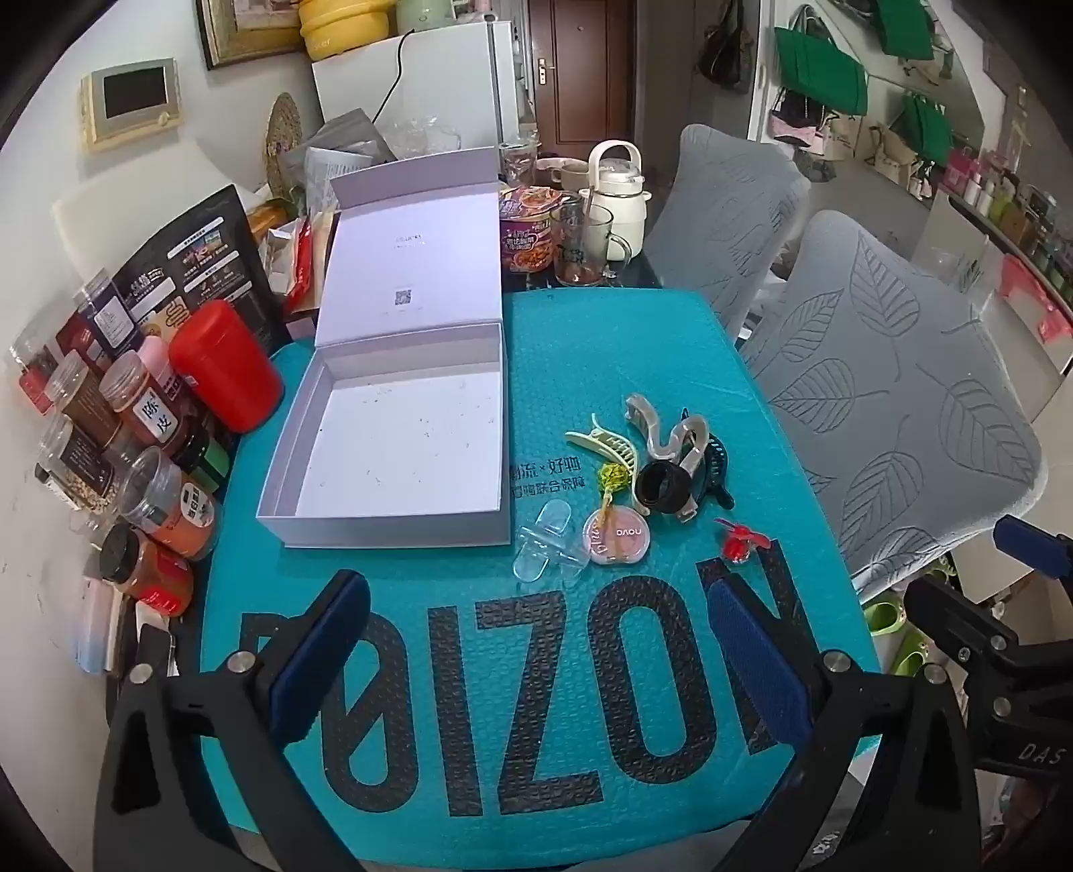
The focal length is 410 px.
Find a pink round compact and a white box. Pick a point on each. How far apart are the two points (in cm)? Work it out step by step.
Pink round compact: at (620, 540), depth ≈ 32.2 cm
White box: at (393, 452), depth ≈ 39.4 cm
Offset across the image ≈ 22.2 cm
Depth offset = 39.4 - 32.2 = 7.2 cm
Straight-line distance = √(offset across the image² + depth offset²) = √(22.2² + 7.2²) = 23.3 cm
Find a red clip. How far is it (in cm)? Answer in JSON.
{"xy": [739, 546], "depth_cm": 30.5}
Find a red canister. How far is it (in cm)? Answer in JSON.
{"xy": [214, 352], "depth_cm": 34.1}
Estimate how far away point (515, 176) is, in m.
0.737
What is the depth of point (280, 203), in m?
0.527
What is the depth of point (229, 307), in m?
0.356
